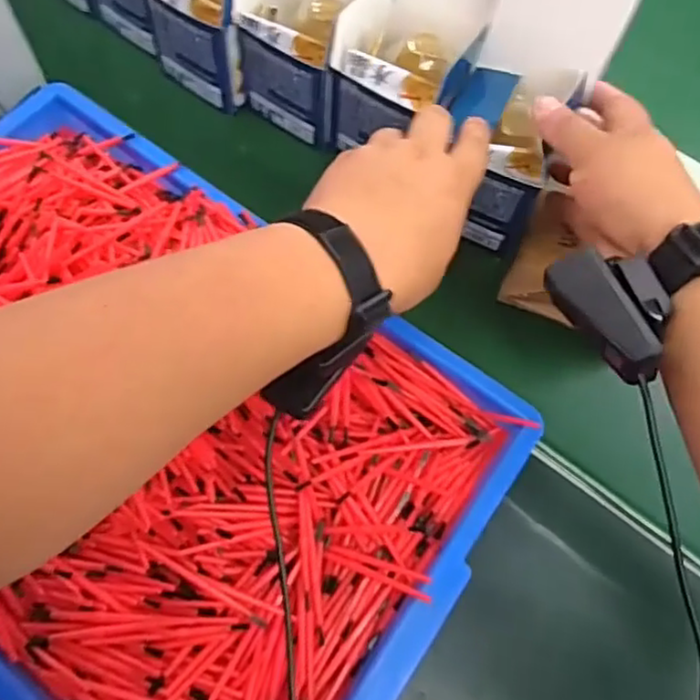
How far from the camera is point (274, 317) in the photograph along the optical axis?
0.938 ft

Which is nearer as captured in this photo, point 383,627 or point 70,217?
point 383,627

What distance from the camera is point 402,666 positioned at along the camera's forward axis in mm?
354

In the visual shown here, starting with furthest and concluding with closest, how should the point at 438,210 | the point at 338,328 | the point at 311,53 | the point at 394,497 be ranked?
the point at 311,53
the point at 394,497
the point at 438,210
the point at 338,328

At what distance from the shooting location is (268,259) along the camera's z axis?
0.282m

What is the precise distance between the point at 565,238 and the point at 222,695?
1.152 ft

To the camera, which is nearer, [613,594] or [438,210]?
[438,210]

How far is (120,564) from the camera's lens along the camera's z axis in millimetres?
362

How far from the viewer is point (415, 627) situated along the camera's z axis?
358 mm

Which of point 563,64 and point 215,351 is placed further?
point 563,64

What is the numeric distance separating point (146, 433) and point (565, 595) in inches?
11.52

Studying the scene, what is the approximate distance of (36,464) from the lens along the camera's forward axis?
0.219 meters

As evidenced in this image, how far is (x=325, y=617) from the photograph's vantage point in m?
0.378

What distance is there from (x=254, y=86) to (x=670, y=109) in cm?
49.6

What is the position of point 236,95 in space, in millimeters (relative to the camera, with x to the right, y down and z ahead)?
(-95, -213, 529)

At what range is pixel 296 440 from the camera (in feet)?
1.273

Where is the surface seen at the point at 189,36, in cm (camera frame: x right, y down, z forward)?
(-12.6, -24.5, 49.2)

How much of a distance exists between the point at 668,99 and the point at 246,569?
2.217 ft

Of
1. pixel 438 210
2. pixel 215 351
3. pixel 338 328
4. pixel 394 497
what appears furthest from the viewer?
pixel 394 497

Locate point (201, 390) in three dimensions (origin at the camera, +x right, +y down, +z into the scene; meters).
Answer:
(-0.060, 0.014, 0.270)

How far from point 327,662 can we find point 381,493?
92mm

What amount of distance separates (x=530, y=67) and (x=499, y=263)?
14.1 cm

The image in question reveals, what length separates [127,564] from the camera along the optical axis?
36.2 cm
